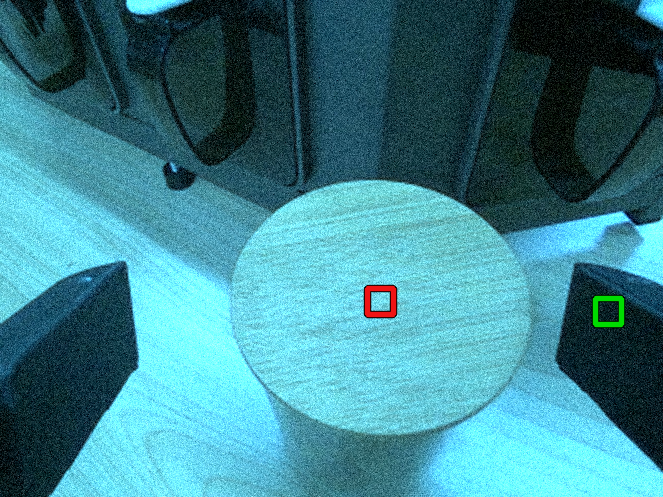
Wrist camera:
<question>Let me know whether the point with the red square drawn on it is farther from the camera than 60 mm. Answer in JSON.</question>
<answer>{"answer": true}</answer>
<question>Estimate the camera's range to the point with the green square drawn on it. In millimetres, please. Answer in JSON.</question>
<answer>{"answer_mm": 82}</answer>
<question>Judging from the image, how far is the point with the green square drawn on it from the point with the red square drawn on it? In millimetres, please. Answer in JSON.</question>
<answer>{"answer_mm": 42}</answer>
